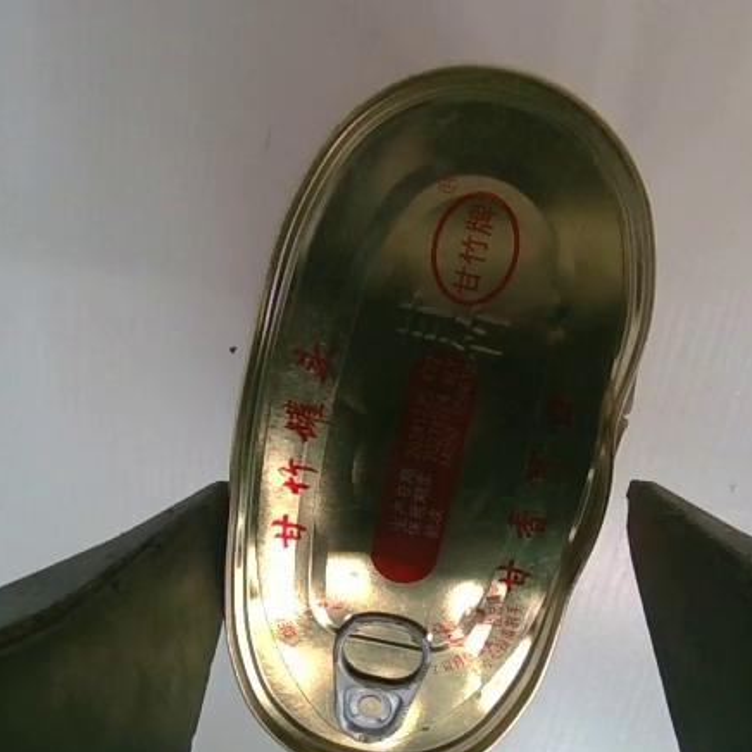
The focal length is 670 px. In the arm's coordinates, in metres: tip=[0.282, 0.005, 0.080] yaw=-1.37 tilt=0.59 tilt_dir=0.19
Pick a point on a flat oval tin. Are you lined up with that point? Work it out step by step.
Flat oval tin: at (437, 432)
Where the gripper would land: (431, 498)
Gap right in the picture ≈ 0.001 m
Gap up in the picture ≈ 0.020 m
Picture right, in the arm's axes = (cos(yaw), sin(yaw)) = (cos(-1.37), sin(-1.37)) = (0.199, -0.980)
Picture up, in the arm's axes = (-sin(yaw), cos(yaw)) = (0.980, 0.199)
Move = gap right * picture right + gap up * picture up = 0.001 * (0.199, -0.980) + 0.020 * (0.980, 0.199) = (0.020, 0.003) m
Goal = tip + move = (0.282, 0.005) + (0.020, 0.003) = (0.302, 0.008) m
Distance to move = sqrt(0.020^2 + 0.003^2) = 0.02022 m
Lined up (within 0.02 m)? 0.02022 >= 0.02, so no
